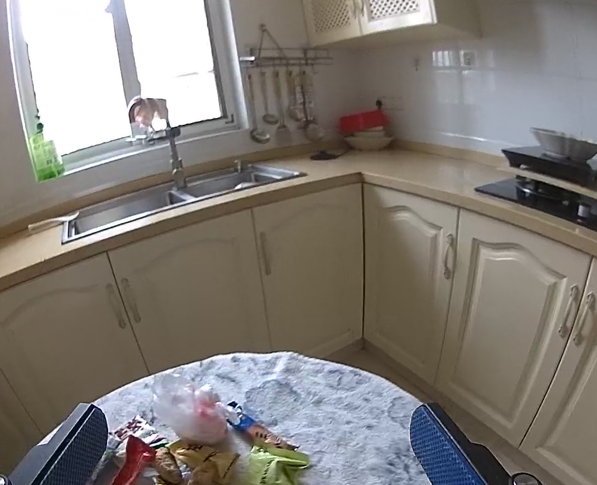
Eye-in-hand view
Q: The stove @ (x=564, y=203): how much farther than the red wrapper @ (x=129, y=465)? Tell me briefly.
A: Approximately 486 mm.
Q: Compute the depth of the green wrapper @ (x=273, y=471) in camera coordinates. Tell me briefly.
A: Its depth is about 279 mm.
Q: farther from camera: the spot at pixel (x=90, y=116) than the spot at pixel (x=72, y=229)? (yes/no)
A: yes
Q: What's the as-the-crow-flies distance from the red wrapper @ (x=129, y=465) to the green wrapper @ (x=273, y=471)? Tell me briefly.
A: Approximately 153 mm.
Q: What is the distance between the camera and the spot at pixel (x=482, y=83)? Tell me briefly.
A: That's 1229 mm.
